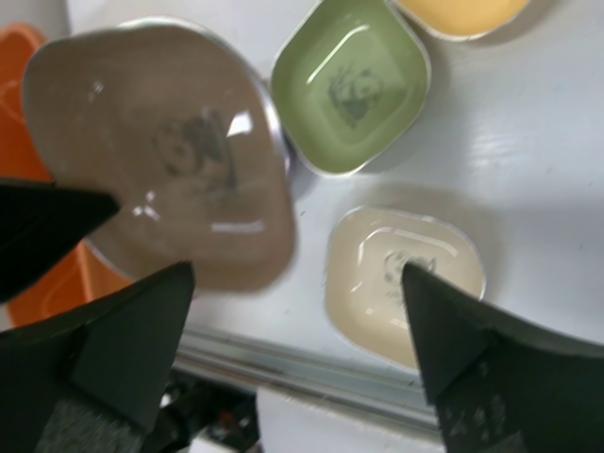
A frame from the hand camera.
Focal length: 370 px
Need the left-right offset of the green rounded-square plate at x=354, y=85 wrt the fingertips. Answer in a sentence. With respect to the gripper tips, the lateral displacement of the green rounded-square plate at x=354, y=85 is 4.7 centimeters right.
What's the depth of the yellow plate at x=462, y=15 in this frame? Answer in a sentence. The camera sees the yellow plate at x=462, y=15 at a depth of 28.9 centimeters.
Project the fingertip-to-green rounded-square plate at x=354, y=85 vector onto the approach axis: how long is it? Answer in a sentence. Along the tool axis, the green rounded-square plate at x=354, y=85 sits beyond the tool tip by 25.2 centimeters.
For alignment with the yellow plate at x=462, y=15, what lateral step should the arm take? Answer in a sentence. The lateral move that lines the hand up with the yellow plate at x=462, y=15 is 12.5 centimeters right.
